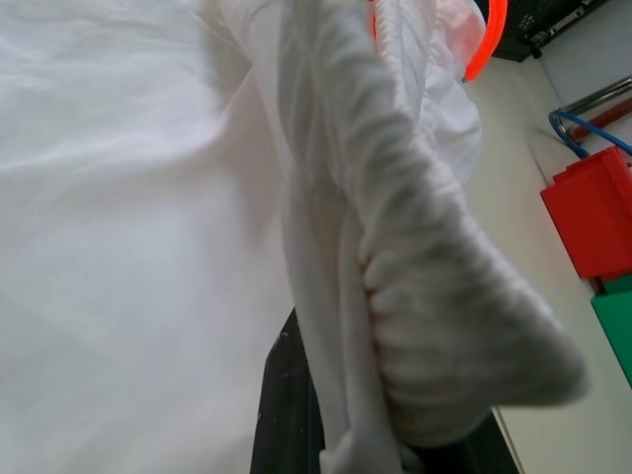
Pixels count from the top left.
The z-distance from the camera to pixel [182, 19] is 7.0 inches.
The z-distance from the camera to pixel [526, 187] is 15.6 inches.
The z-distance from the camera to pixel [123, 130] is 5.9 inches.
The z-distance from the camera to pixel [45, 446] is 4.4 inches.
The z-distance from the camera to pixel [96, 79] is 5.9 inches.
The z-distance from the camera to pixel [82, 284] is 5.1 inches.
